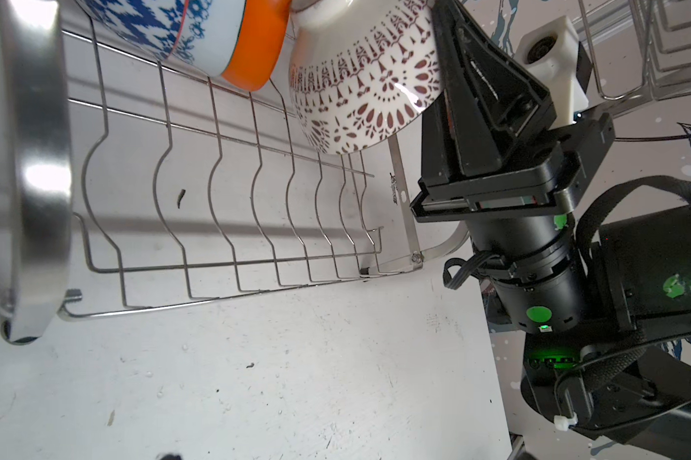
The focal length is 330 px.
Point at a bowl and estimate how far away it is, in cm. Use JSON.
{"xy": [365, 66], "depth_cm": 16.4}
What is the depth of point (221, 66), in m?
0.199
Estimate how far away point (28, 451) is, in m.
0.172
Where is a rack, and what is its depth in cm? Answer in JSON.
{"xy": [273, 216], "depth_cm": 31.8}
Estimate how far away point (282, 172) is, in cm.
33.5
